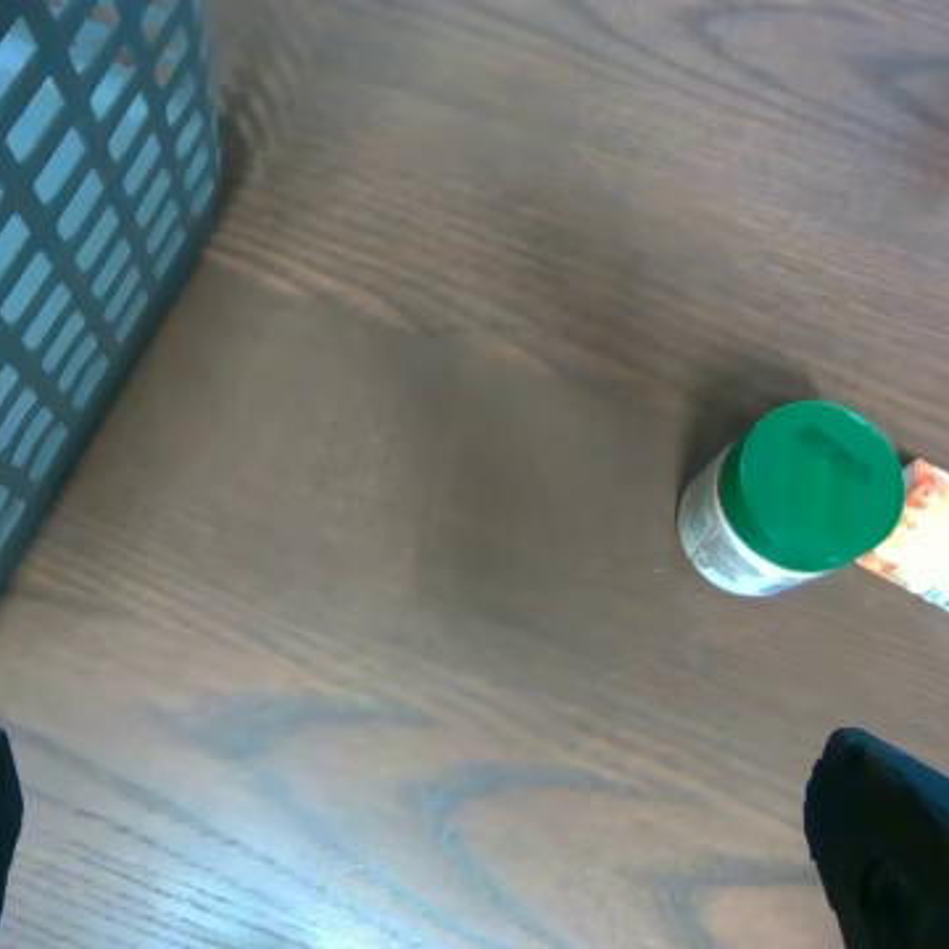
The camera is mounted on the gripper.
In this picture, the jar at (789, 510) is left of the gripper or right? right
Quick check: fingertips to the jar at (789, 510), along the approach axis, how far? ~220 mm
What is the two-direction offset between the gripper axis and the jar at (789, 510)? right 148 mm / down 85 mm
